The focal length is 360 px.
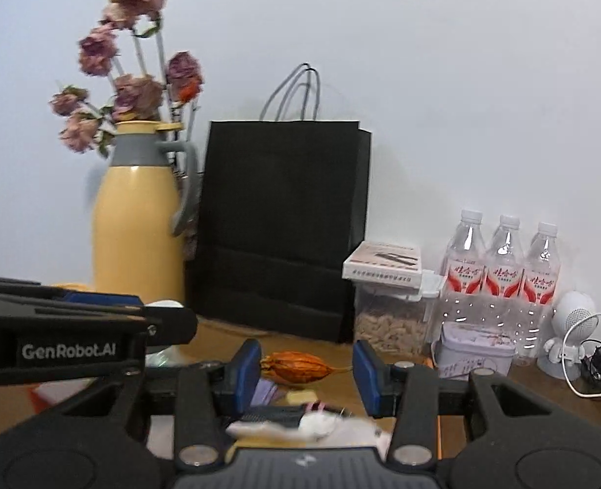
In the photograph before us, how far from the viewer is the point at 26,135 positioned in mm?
904

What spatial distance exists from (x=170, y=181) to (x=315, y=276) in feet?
0.798

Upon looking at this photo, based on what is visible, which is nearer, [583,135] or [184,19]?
[583,135]

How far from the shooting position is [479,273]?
19.50 inches

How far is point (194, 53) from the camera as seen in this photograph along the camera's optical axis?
65.6 cm

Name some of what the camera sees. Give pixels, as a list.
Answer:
- brown dried pod (299,367)
- wooden table (551,394)

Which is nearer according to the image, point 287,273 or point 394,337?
point 394,337

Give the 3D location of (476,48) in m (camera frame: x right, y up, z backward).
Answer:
(0.286, 0.327, -0.489)

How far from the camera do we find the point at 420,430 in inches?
2.45

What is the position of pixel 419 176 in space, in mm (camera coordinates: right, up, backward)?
(190, 111, -555)

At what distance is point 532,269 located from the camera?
472mm

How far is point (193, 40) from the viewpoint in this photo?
2.146 feet

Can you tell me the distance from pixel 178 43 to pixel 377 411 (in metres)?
0.800

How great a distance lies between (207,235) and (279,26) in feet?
1.334

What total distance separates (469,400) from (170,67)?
534 millimetres

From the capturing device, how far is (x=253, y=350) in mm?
116

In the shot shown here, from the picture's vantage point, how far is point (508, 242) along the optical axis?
1.628 ft
